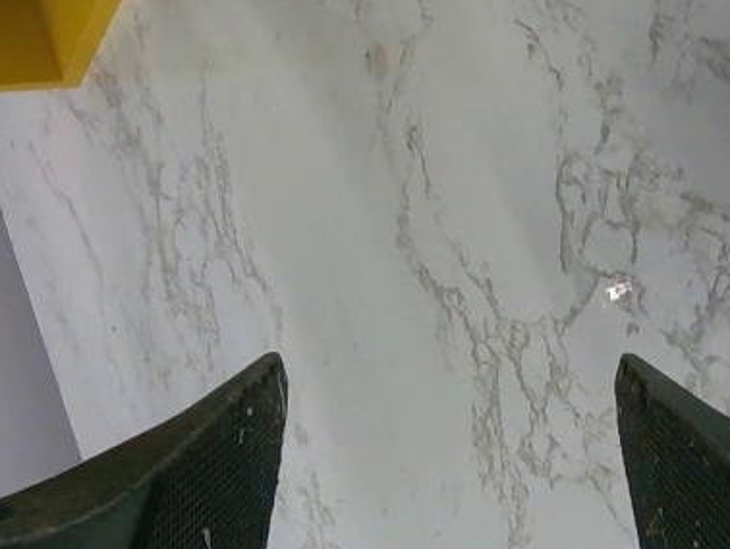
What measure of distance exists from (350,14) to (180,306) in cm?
25.6

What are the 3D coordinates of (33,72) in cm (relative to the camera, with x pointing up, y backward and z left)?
(12.9, -50.5, 20.9)

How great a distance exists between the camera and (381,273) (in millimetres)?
288

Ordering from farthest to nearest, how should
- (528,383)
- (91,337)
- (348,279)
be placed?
(91,337) → (348,279) → (528,383)

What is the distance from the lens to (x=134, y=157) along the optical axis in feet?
1.565

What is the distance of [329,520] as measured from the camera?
0.374 meters

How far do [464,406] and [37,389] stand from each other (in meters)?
0.732

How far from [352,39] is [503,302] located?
0.109 m

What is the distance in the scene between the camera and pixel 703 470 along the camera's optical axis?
0.294 feet

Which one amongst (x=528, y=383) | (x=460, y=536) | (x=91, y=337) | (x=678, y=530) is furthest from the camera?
(x=91, y=337)

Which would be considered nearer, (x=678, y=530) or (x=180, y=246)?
(x=678, y=530)

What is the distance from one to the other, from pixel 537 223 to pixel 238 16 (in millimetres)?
183

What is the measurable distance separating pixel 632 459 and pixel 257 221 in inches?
10.17

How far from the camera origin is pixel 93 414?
0.715 metres

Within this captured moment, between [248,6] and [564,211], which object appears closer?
[564,211]

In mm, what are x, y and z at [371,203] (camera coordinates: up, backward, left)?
(26, -282, -3)

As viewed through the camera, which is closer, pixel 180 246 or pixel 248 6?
pixel 248 6

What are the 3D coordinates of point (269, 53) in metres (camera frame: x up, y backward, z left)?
(0.092, -0.318, 0.039)

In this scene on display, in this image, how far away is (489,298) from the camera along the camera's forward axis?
0.241 meters

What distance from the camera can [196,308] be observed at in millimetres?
452

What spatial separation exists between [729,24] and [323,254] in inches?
7.68

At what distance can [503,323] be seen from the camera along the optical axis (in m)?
0.238

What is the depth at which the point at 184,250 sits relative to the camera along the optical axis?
0.445 m
